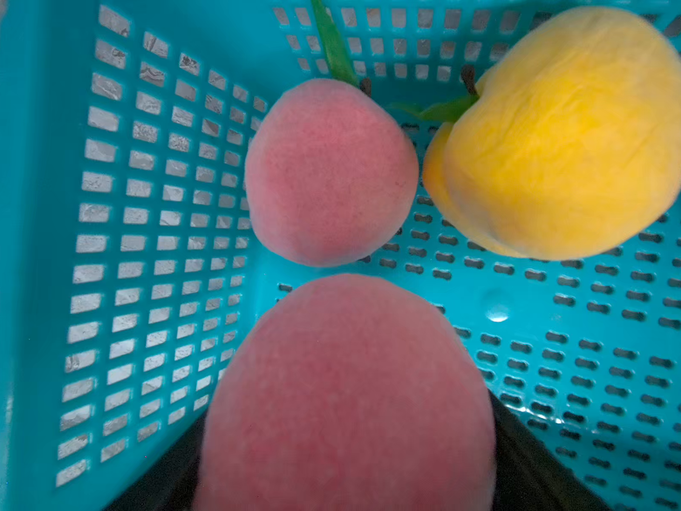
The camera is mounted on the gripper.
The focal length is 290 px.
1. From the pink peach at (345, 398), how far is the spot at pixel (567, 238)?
They're about 7.6 centimeters apart.
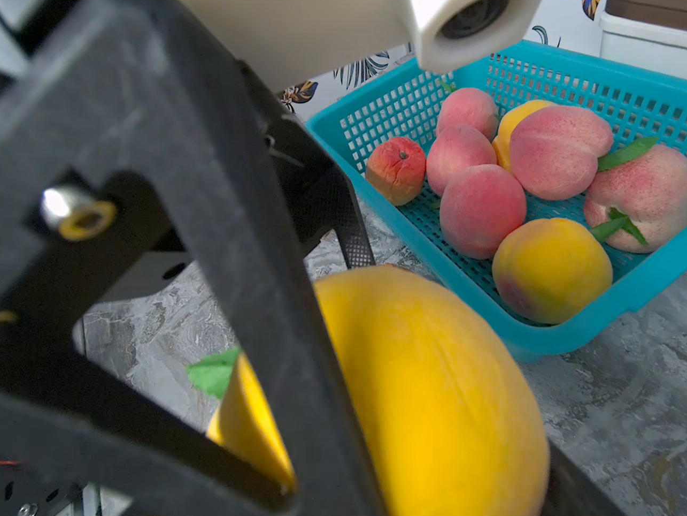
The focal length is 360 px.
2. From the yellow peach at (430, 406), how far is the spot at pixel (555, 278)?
They're about 21.5 centimeters apart.
